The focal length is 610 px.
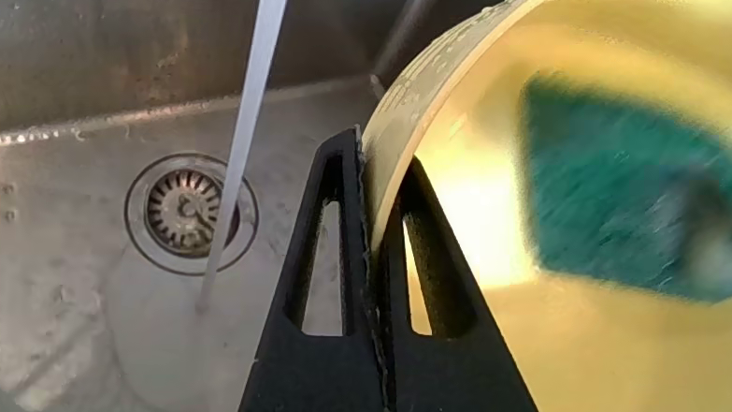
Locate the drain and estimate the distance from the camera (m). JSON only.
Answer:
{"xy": [191, 211], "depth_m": 0.525}

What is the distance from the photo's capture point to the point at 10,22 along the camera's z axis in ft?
1.286

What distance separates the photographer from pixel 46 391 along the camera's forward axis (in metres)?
0.427

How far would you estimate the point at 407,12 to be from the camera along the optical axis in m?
0.565

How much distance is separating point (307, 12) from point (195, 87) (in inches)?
4.85

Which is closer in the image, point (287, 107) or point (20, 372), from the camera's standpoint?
point (20, 372)

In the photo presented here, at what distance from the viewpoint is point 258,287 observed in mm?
518

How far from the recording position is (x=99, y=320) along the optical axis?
461 mm

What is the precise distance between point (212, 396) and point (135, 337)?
0.252ft

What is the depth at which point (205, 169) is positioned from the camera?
545 mm

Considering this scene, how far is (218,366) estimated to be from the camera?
480mm

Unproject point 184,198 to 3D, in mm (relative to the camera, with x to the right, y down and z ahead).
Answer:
(-162, -8, 528)

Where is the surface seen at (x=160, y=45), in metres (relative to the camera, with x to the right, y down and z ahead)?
(-0.168, -0.132, 0.474)

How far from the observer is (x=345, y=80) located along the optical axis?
2.060 feet

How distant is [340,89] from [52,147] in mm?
286

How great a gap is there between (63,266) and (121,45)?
0.184 metres

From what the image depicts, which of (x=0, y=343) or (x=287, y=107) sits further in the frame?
(x=287, y=107)
